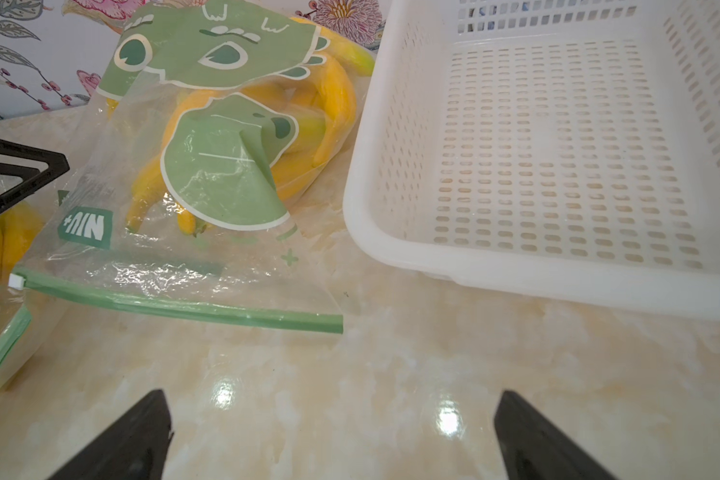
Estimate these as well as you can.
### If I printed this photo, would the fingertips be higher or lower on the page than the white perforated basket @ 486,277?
Lower

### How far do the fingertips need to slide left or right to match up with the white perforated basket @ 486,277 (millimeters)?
right by 68

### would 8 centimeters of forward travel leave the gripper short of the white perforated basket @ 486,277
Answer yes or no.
No

